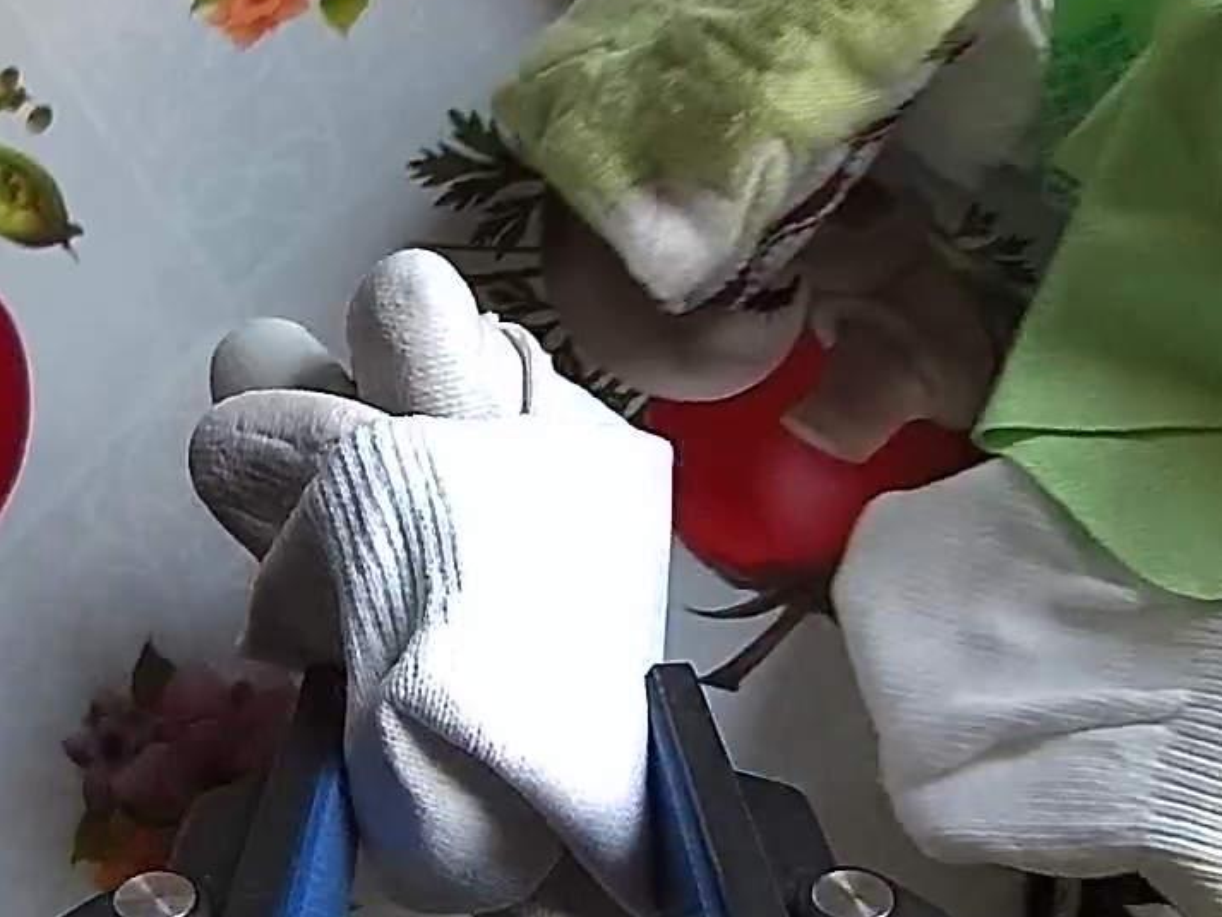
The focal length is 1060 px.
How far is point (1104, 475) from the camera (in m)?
0.120
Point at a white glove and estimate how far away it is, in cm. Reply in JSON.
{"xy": [458, 532], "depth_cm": 10.8}
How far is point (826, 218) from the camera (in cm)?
17.1
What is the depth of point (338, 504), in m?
0.111
